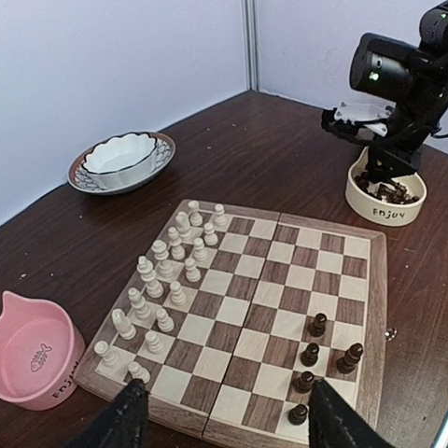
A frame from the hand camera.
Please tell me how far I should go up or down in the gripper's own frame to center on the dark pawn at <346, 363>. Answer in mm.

down: 115 mm

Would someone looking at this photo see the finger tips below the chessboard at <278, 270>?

yes

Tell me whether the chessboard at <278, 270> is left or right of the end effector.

right

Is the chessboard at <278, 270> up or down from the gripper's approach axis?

down

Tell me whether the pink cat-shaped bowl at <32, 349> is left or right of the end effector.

left

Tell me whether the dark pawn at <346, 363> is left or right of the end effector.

right

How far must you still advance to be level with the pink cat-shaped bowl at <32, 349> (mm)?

roughly 155 mm

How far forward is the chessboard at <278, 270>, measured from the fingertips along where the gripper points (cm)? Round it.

roughly 24 cm

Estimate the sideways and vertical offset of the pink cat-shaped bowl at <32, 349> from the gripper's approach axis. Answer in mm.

left: 229 mm; down: 162 mm

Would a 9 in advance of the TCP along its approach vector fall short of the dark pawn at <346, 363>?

no

